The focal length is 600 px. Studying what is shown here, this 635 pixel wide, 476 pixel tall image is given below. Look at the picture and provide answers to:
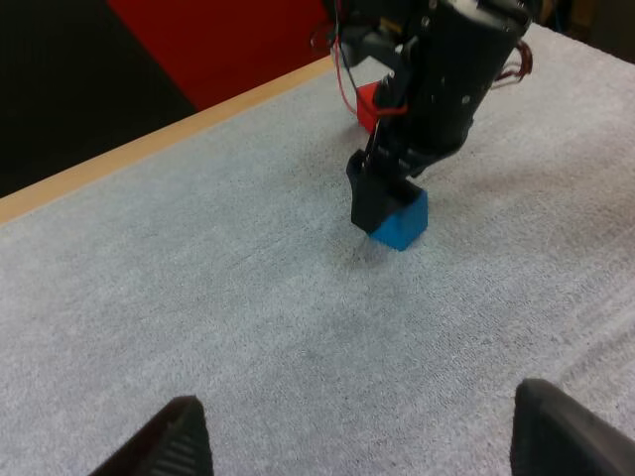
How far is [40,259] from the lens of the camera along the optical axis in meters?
0.533

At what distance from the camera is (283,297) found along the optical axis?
474 mm

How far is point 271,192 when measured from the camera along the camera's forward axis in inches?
22.29

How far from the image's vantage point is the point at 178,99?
0.967m

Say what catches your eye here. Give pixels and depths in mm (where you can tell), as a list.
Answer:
- red cube (366, 108)
- blue cube (406, 222): 469 mm

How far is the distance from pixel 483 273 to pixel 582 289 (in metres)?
0.071

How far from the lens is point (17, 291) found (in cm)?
50.8

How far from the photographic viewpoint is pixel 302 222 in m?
0.532

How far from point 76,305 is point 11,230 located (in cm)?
13.5

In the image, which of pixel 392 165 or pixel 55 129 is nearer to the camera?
pixel 392 165

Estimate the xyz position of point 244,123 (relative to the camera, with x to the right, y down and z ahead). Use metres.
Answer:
(-0.092, -0.135, 0.653)

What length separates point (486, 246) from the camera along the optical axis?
490 millimetres

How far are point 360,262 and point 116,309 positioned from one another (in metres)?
0.198

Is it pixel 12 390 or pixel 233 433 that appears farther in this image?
pixel 12 390

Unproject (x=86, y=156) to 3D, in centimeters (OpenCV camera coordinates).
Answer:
(-36.6, -14.0, 91.7)

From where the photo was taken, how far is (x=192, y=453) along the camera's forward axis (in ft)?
0.309

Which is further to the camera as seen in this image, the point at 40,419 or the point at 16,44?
the point at 16,44

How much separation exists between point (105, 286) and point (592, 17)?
1.393m
